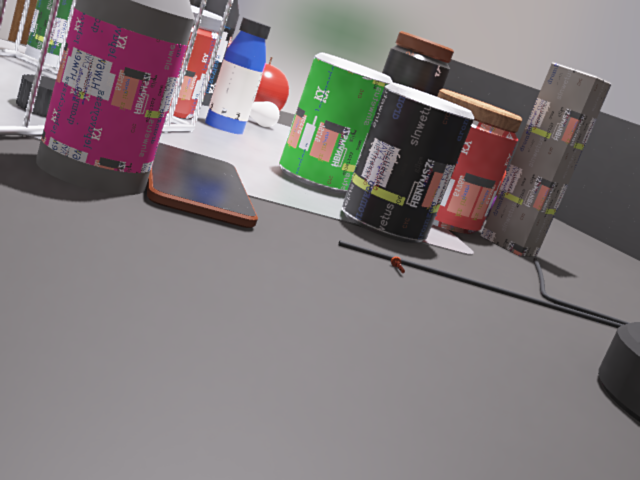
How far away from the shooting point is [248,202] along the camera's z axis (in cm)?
54.8

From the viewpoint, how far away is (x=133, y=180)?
50.2cm

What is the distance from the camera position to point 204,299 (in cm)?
38.4

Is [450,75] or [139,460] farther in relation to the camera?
[450,75]

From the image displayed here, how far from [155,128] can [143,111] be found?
18 mm

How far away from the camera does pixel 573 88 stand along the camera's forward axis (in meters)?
0.709

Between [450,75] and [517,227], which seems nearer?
[517,227]

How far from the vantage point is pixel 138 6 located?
1.506 feet

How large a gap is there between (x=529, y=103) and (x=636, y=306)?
51.7 centimetres

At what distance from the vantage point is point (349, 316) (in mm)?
430

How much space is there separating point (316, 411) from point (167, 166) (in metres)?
0.298

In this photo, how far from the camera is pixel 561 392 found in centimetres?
43.0

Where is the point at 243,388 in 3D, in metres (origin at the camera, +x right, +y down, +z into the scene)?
(-0.030, 0.057, 0.311)

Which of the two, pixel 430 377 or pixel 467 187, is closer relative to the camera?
pixel 430 377

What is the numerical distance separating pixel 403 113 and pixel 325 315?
235 mm

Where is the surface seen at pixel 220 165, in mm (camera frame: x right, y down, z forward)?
(-78, -58, 628)

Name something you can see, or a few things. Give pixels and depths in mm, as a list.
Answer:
- phone [199, 186]: 544 mm
- can [332, 123]: 696 mm

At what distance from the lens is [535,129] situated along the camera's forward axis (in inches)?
28.78
